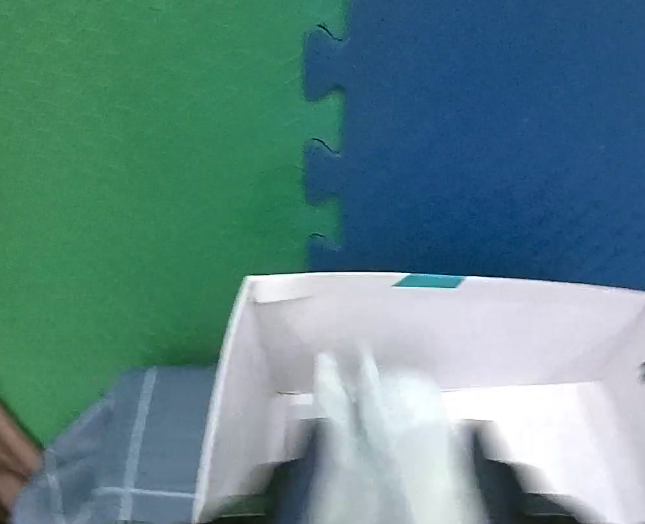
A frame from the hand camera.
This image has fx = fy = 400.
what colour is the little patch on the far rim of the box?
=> teal green
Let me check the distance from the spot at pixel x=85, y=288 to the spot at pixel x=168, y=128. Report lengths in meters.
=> 0.173 m
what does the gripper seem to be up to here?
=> it seems to be moving something pale and blurry into or out of an open white box.
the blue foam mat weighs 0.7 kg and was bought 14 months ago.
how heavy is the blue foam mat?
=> the blue foam mat weighs 0.7 kg.
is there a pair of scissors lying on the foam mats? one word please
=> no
